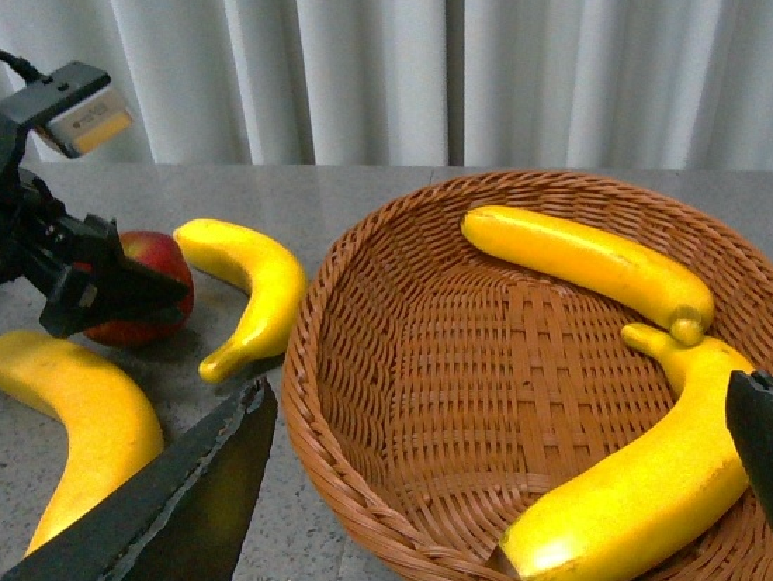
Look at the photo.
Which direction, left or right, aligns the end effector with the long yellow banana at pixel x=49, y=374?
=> left
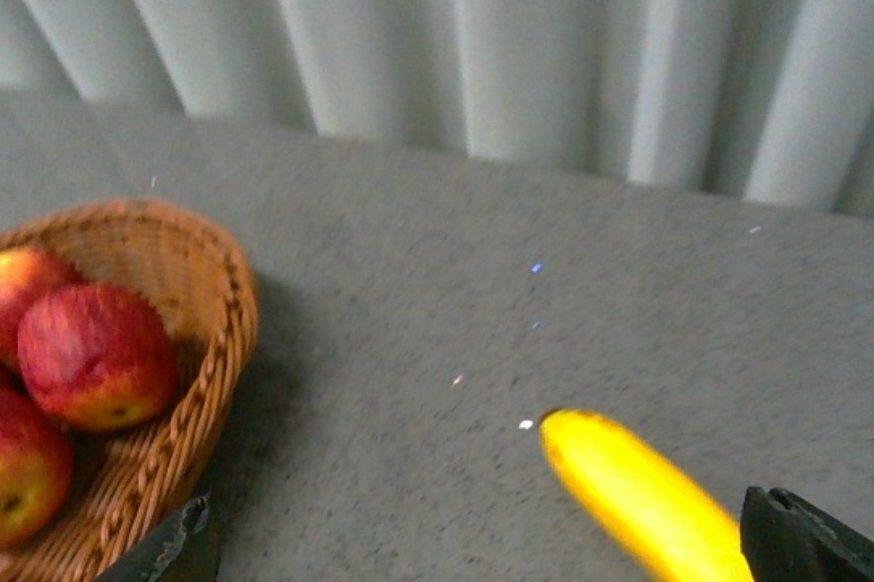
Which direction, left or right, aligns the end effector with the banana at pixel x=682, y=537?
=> right
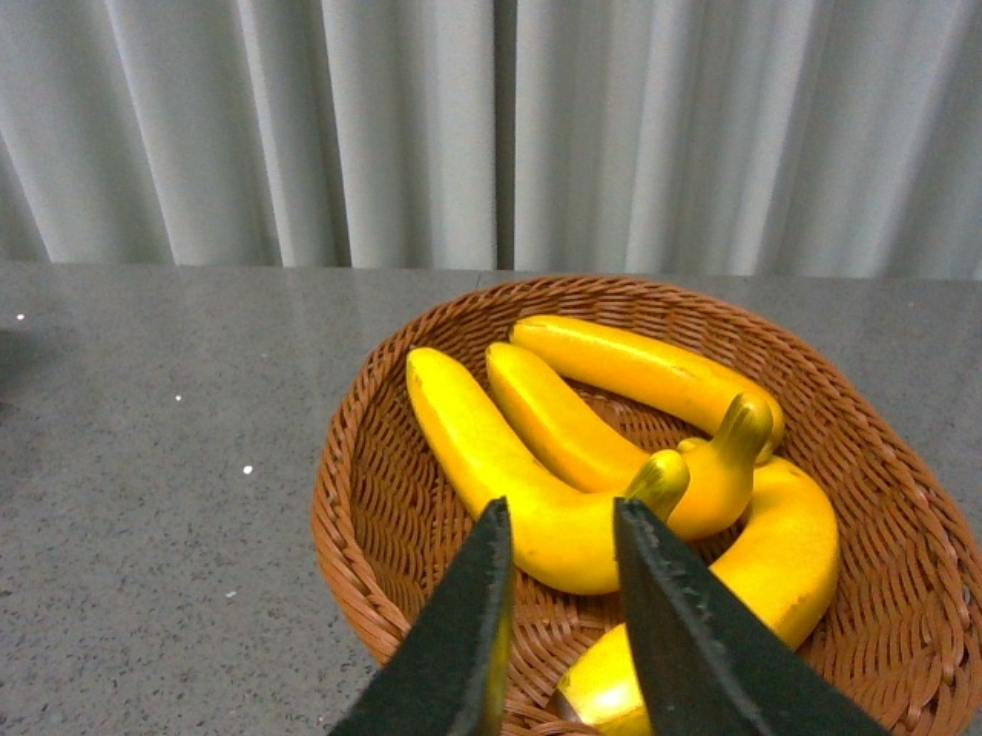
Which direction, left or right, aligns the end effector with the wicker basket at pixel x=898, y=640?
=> right
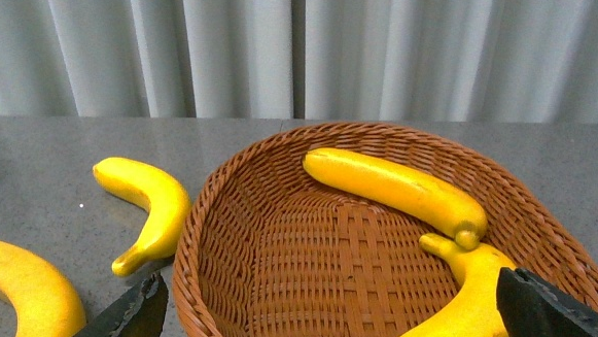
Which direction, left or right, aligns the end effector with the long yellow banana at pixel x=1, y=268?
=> left
